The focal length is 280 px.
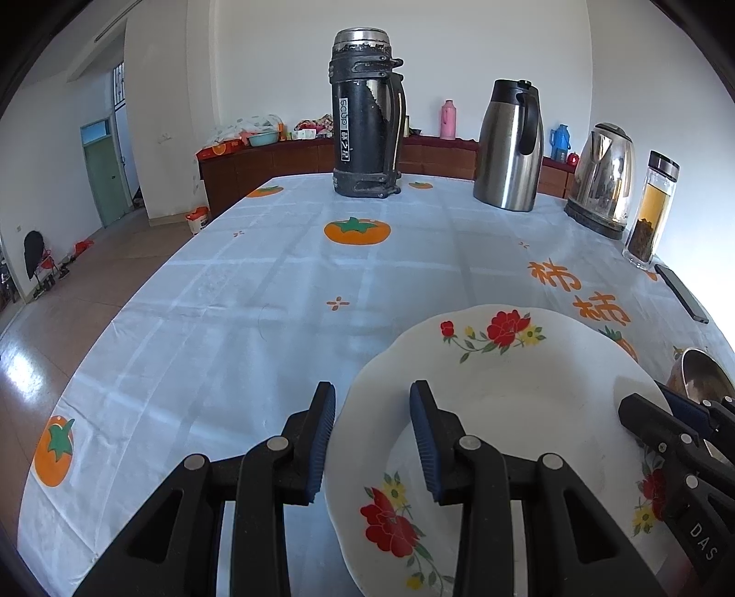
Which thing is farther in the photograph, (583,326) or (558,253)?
(558,253)

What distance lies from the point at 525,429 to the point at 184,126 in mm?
3526

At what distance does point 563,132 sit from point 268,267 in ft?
8.959

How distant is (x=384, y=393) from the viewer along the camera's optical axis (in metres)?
0.119

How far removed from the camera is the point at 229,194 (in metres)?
2.164

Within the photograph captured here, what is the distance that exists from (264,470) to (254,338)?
0.553ft

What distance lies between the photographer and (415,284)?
269 millimetres

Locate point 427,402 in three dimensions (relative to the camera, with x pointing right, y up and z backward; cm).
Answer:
(2.1, -3.2, -10.1)

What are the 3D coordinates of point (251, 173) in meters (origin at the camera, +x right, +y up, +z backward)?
(-1.005, 1.210, -2.020)

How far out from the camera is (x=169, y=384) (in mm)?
177

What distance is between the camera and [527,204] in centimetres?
45.3

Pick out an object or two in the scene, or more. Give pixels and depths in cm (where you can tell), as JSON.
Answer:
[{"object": "steel jug", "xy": [510, 147], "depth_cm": 39.0}, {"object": "kettle", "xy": [602, 179]}, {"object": "black flask", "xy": [365, 115], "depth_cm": 38.5}, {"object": "glass tea bottle", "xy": [650, 211]}]

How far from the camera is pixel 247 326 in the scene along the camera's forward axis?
228mm

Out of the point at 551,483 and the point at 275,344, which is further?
the point at 275,344

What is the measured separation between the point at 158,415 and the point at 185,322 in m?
0.106

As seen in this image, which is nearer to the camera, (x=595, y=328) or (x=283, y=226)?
(x=595, y=328)

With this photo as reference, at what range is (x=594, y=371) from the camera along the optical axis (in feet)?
0.419

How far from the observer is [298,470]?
0.069 metres
